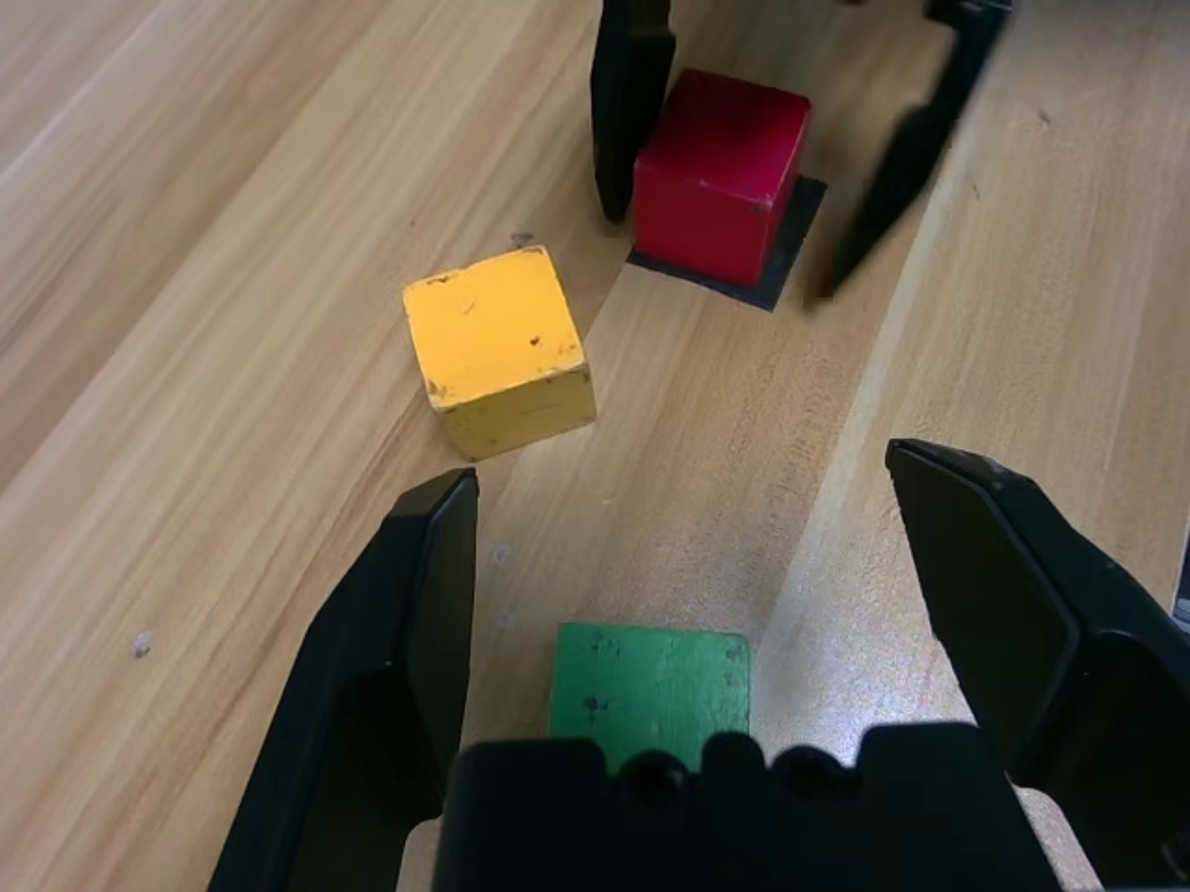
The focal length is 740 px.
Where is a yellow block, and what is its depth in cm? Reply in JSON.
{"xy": [506, 372], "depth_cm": 18.2}
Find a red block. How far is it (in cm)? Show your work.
Position in the image: (716, 166)
Endpoints: (687, 270), (741, 82)
Size in pixels = sqrt((741 - 687)^2 + (270 - 82)^2) = 196 px
Physical size ≈ 5.5 cm
Depth = focal length * physical size / size in pixels = 740 * 5.5 / 196 = 20.8 cm
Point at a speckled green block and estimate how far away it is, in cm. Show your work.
Position in the image: (638, 688)
Endpoints: (553, 694), (748, 706)
Size in pixels = sqrt((748 - 553)^2 + (706 - 694)^2) = 195 px
Physical size ≈ 3.9 cm
Depth = focal length * physical size / size in pixels = 740 * 3.9 / 195 = 14.8 cm
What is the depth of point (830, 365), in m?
0.217
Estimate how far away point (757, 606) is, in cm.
19.3
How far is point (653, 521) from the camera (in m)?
0.203
